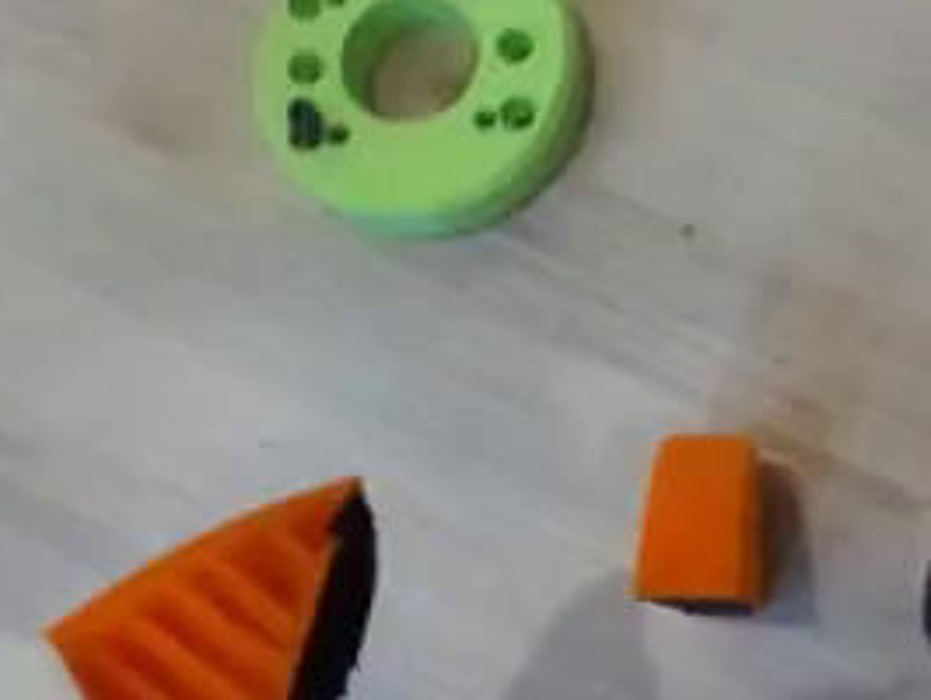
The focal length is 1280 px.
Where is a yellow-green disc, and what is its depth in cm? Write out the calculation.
Location: (425, 176)
Edge pixels: (257, 73), (589, 73)
Apparent size = 589 - 257 = 332 px
Actual size ≈ 8.9 cm
Depth = focal length * actual size / apparent size = 1280 * 8.9 / 332 = 34.3 cm
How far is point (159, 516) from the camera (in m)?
0.346
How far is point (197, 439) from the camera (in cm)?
34.8
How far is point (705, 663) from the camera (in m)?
0.318
